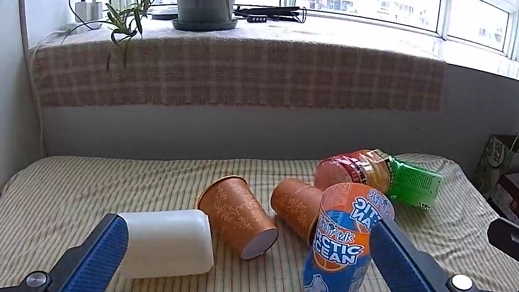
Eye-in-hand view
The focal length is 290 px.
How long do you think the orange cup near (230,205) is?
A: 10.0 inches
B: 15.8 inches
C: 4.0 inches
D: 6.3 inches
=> C
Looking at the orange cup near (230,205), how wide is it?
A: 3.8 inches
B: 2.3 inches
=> B
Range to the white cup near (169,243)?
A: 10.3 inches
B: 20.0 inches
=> A
